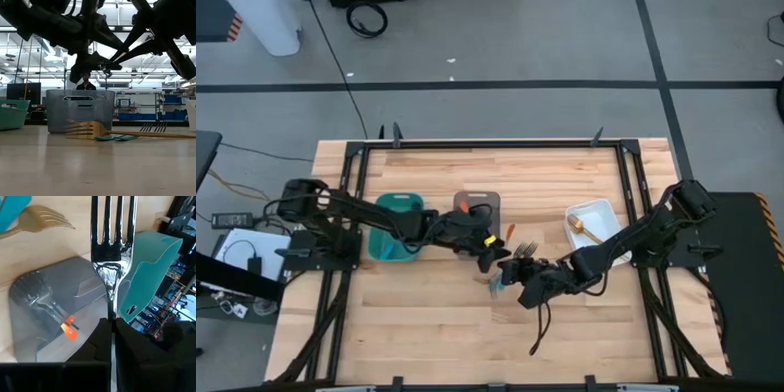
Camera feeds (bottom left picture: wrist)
1. What's the range from the camera to the gold fork at (36, 218)?
Options: 10.8 centimeters | 24.4 centimeters | 16.3 centimeters | 7.2 centimeters
16.3 centimeters
2. Say whether the silver fork at (111, 252) sits closer to the lens than the surface at (169, 217) does.
Options: No | Yes
Yes
3. Depth reading at the surface at (114, 326)?
Options: 9.6 centimeters | 6.1 centimeters | 15.1 centimeters
9.6 centimeters
4. Give the 3D distance separating the tines at (119, 223) and the silver fork at (111, 252).
1.7 centimeters
5. What depth does the camera see the surface at (121, 339) at?
Options: 28.5 centimeters | 4.5 centimeters | 15.4 centimeters | 8.3 centimeters
8.3 centimeters
6. How far from the camera would you say the tines at (119, 223) is?
Options: 10.1 centimeters | 4.8 centimeters | 21.0 centimeters
10.1 centimeters
7. I'm wondering how far the gold fork at (36, 218) is from the surface at (79, 206).
Options: 13.8 centimeters | 28.8 centimeters | 6.6 centimeters | 60.3 centimeters
6.6 centimeters
